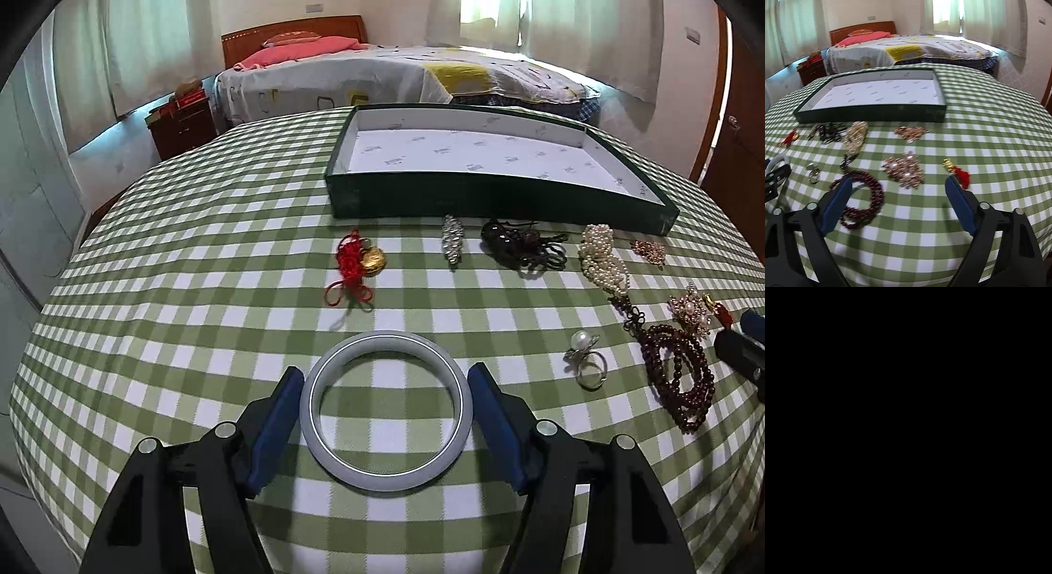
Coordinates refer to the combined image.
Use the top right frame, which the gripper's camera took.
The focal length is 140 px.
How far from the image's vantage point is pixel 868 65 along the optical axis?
28.28 inches

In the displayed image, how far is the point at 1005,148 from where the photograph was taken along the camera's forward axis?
0.184 m

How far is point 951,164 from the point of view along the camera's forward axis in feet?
0.545

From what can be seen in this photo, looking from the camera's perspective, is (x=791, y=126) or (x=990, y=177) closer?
(x=990, y=177)

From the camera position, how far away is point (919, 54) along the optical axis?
2.094 feet

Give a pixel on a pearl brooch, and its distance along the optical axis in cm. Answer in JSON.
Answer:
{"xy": [905, 170], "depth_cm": 15.3}

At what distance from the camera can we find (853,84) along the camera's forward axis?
372 mm

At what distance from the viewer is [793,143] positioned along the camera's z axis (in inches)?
8.04

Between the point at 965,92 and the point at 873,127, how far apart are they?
0.250 metres

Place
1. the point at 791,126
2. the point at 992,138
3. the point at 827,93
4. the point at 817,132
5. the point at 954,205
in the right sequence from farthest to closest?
1. the point at 827,93
2. the point at 791,126
3. the point at 817,132
4. the point at 992,138
5. the point at 954,205

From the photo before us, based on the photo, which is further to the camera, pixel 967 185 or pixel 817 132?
pixel 817 132

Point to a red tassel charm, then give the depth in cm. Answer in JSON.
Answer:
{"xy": [957, 171], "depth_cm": 15.4}

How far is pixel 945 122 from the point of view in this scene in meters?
0.230

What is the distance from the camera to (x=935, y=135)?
0.209 m

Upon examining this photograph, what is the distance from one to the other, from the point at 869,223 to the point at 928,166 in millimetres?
99

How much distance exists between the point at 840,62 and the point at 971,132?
5.090 ft

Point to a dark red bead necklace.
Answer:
(863,198)

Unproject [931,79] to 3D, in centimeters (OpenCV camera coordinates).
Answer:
(6.9, -18.3, 36.1)

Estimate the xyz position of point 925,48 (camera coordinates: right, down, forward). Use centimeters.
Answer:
(10.8, -55.0, 64.3)

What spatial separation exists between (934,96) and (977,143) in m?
0.152
